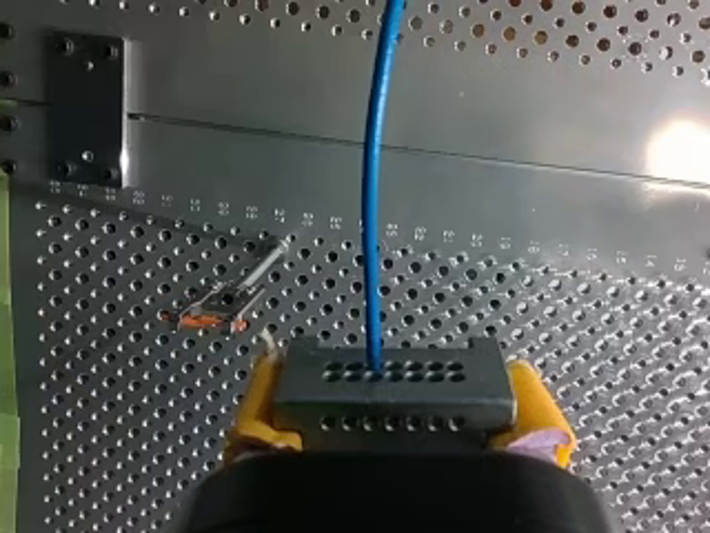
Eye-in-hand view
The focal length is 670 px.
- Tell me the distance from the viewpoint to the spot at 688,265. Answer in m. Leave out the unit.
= 0.453
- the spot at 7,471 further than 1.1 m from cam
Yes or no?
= no
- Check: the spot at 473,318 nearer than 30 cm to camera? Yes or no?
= no
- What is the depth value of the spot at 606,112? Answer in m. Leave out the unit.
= 0.434
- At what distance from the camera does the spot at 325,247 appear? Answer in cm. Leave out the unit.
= 47.6
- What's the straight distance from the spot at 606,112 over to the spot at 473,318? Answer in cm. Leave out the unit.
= 16.5
